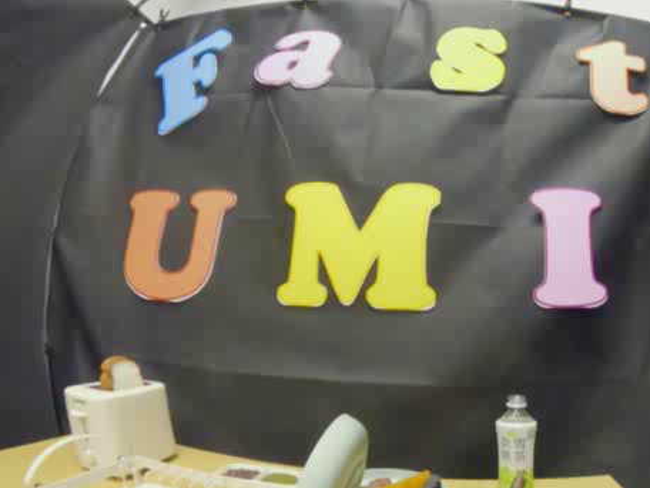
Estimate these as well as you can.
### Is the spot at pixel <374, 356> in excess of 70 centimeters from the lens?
yes

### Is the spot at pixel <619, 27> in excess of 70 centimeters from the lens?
yes

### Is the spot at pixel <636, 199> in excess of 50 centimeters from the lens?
yes

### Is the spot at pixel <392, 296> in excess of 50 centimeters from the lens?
yes

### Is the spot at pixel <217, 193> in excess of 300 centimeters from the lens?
no

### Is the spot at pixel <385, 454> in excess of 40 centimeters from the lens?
yes

